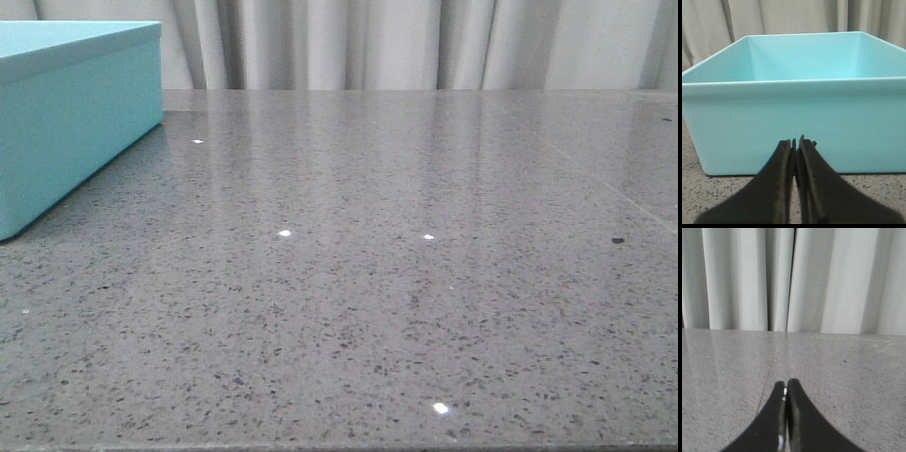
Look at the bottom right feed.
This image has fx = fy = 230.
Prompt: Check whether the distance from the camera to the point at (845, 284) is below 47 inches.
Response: yes

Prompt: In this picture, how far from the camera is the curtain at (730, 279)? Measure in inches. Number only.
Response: 27.2

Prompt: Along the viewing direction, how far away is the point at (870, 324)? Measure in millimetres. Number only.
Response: 717

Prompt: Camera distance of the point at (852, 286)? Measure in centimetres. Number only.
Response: 66.2

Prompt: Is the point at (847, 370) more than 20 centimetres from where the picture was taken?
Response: yes

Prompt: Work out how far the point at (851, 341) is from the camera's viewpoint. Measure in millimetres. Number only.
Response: 656

